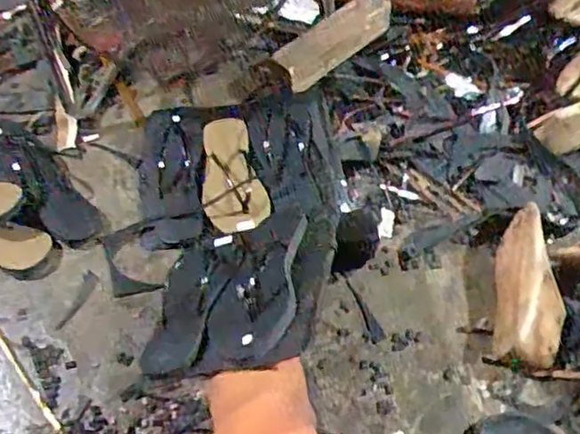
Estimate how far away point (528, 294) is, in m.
0.79
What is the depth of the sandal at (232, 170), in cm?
93.3
